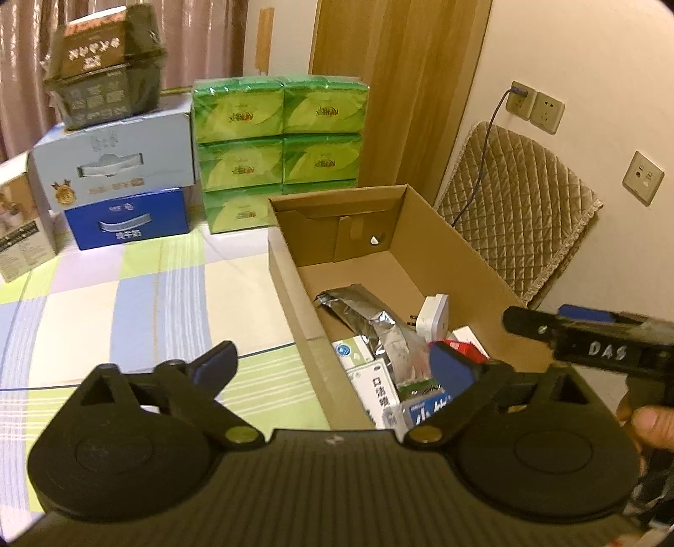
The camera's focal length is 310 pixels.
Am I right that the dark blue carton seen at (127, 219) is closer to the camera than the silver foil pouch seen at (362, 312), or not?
no
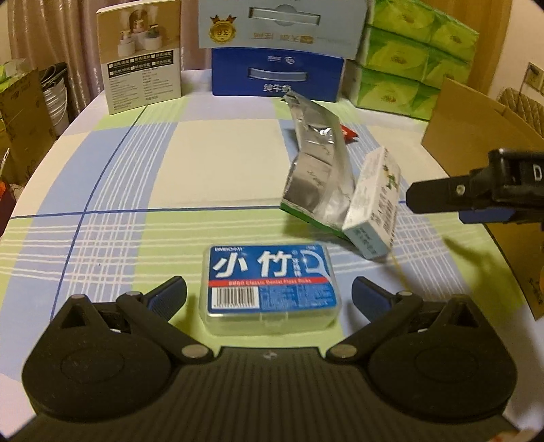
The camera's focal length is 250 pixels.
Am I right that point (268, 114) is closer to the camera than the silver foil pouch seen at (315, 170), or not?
no
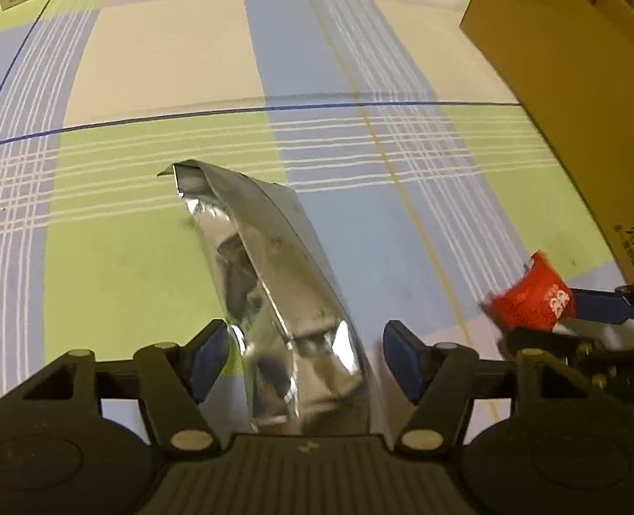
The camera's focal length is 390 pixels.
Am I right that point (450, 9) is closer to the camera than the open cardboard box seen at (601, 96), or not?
no
